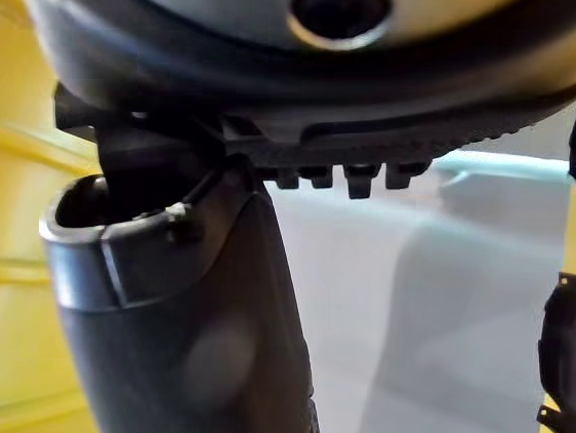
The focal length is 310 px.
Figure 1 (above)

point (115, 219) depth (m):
0.063
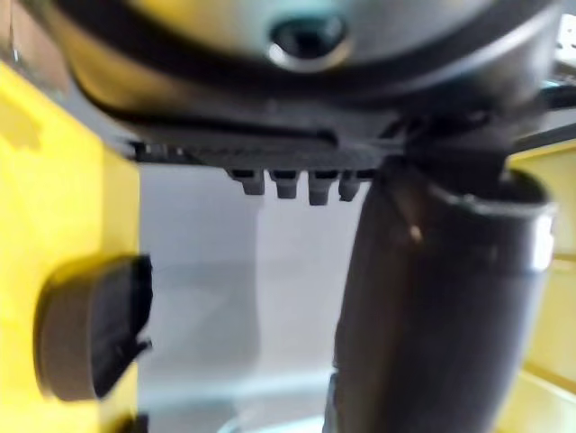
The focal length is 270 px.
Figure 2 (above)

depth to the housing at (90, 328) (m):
0.256
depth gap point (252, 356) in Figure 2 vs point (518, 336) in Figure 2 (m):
0.678
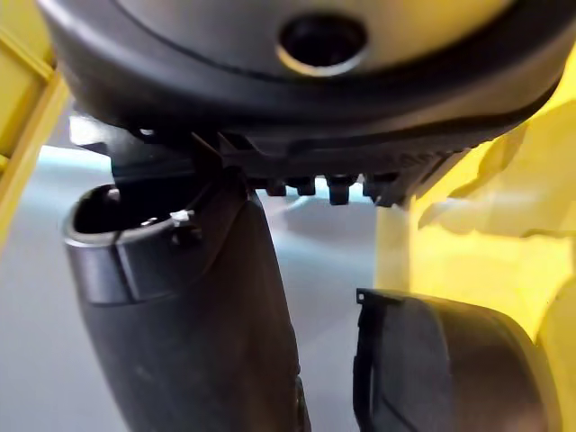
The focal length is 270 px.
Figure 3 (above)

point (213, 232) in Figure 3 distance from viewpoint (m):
0.057
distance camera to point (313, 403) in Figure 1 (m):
0.082
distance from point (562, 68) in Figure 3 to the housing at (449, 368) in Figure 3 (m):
0.101
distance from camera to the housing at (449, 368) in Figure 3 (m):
0.104
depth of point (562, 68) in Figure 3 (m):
0.062
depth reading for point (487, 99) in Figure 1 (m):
0.058
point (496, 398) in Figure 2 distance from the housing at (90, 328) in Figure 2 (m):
0.320
